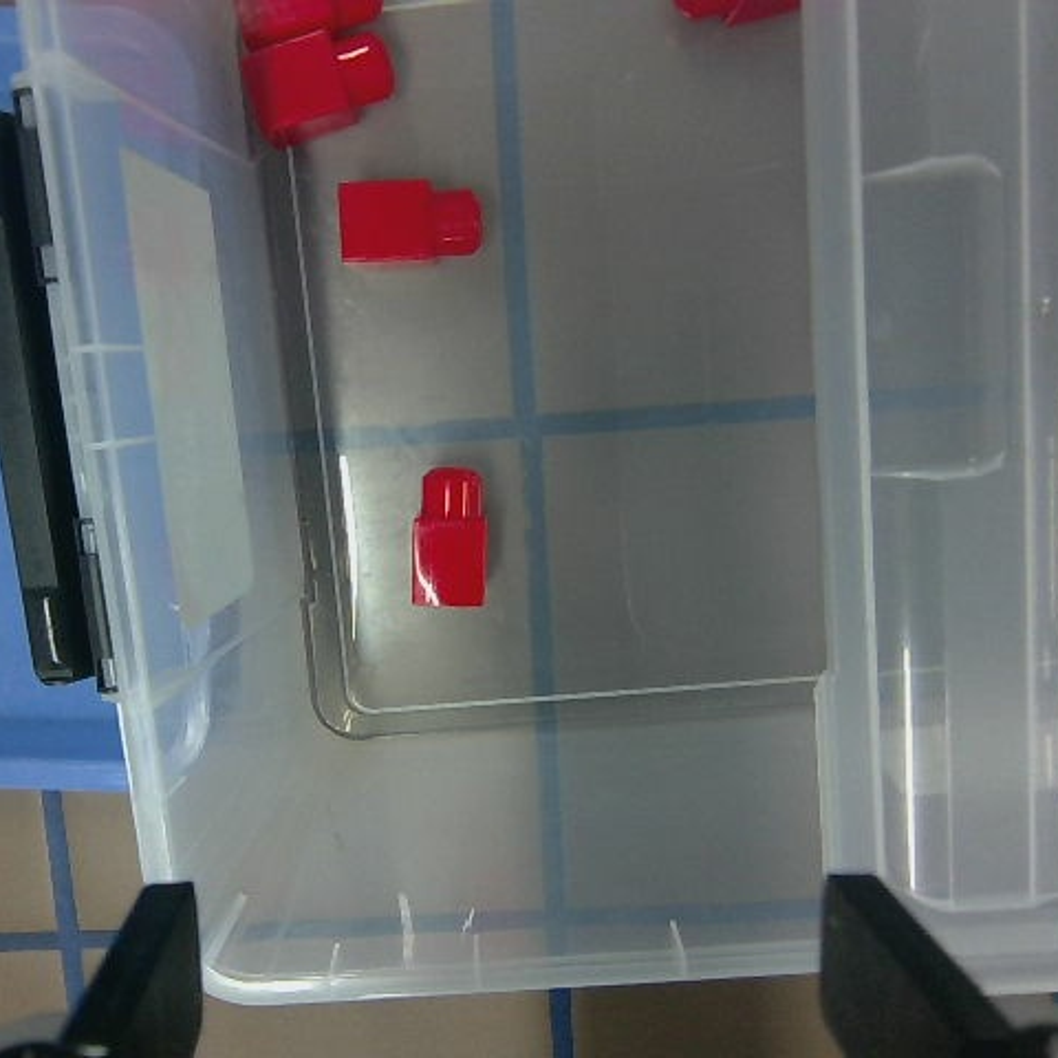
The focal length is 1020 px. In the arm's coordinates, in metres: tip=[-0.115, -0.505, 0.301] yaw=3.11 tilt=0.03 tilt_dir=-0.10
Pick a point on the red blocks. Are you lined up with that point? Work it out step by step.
Red blocks: at (452, 536)
Where the gripper would land: (481, 596)
Gap right in the picture ~ -0.011 m
Gap up in the picture ~ 0.026 m
Picture right, in the arm's axes = (cos(yaw), sin(yaw)) = (cos(3.11), sin(3.11)) = (-1.000, 0.032)
Picture up, in the arm's axes = (-sin(yaw), cos(yaw)) = (-0.032, -1.000)
Move = gap right * picture right + gap up * picture up = -0.011 * (-1.000, 0.032) + 0.026 * (-0.032, -1.000) = (0.010, -0.026) m
Goal = tip + move = (-0.115, -0.505) + (0.010, -0.026) = (-0.105, -0.531) m
Length of the move = sqrt(0.010**2 + (-0.026)**2) = 0.028 m
Lined up (within 0.02 m)? 0.028 >= 0.02, so no
